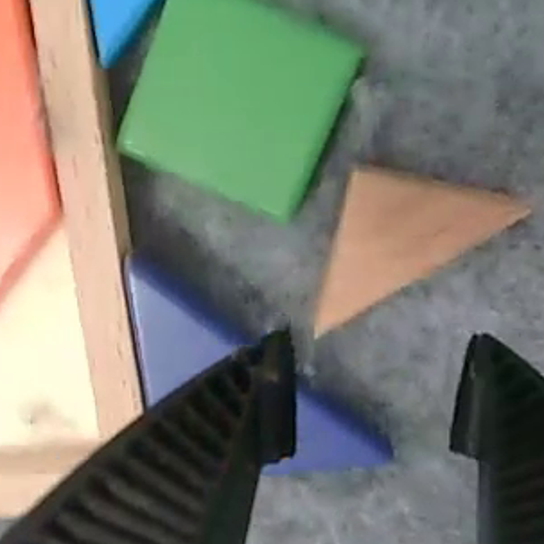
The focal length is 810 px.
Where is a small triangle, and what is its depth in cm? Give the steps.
Location: (404, 239)
Edge pixels: (363, 167), (425, 277)
Span in the image = sqrt((425 - 363)^2 + (277 - 167)^2) = 126 px
Physical span: about 2.5 cm
Depth = focal length * physical span / span in the image = 810 * 2.5 / 126 = 16.1 cm
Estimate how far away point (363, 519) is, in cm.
18.0
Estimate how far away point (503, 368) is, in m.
0.12
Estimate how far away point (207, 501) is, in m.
0.09
